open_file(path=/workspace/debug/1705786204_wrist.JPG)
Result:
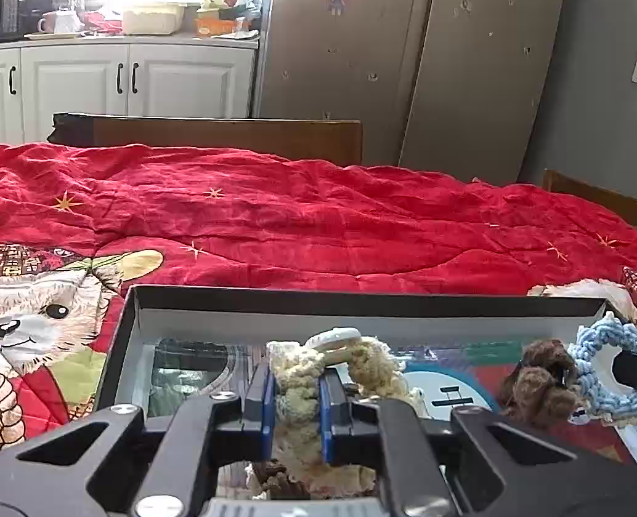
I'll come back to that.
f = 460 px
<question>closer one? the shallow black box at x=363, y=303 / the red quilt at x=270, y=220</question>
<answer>the shallow black box</answer>
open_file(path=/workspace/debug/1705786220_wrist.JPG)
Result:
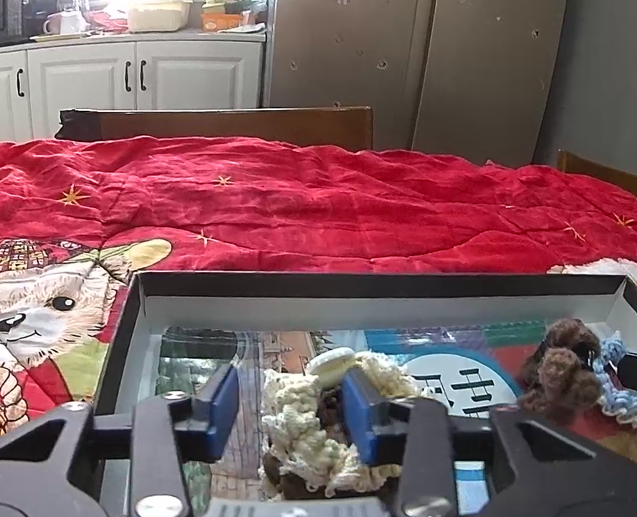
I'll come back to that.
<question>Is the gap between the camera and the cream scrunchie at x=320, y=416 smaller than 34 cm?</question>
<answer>yes</answer>
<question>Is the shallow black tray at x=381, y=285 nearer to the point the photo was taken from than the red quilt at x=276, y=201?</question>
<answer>yes</answer>
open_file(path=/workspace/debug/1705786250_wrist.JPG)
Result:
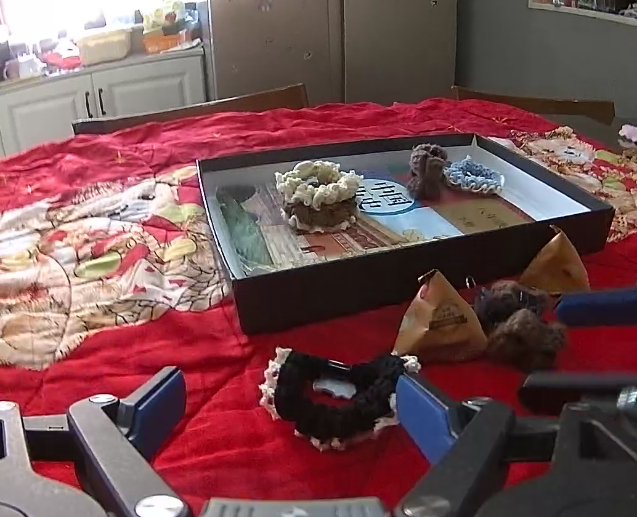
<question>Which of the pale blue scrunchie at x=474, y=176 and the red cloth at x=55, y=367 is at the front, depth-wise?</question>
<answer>the red cloth</answer>
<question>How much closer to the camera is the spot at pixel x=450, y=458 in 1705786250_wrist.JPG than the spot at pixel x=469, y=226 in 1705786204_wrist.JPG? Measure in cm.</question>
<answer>36.9 cm</answer>
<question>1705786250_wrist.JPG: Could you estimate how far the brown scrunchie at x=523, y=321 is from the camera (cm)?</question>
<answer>22.2 cm</answer>
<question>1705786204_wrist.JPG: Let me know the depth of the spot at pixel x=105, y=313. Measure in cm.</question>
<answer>25.3 cm</answer>
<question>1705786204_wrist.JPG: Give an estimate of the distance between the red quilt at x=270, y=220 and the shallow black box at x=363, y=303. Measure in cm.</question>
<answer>15.2 cm</answer>
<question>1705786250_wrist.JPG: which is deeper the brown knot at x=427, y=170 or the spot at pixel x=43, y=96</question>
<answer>the spot at pixel x=43, y=96</answer>
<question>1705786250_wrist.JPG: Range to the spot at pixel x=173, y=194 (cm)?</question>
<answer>44.9 cm</answer>
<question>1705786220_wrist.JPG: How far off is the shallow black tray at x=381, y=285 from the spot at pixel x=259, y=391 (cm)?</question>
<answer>8.6 cm</answer>
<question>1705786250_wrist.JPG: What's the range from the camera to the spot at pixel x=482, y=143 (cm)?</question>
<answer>49.4 cm</answer>
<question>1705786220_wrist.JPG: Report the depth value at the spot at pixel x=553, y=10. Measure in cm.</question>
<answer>117.5 cm</answer>
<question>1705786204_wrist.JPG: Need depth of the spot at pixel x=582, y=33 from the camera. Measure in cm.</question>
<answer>118.8 cm</answer>
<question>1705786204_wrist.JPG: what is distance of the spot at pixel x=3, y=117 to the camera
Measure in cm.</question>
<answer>142.6 cm</answer>
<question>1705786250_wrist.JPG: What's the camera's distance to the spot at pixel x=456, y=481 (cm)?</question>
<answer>6.6 cm</answer>
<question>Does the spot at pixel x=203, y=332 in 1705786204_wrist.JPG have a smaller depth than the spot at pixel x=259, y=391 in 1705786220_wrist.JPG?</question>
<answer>no</answer>
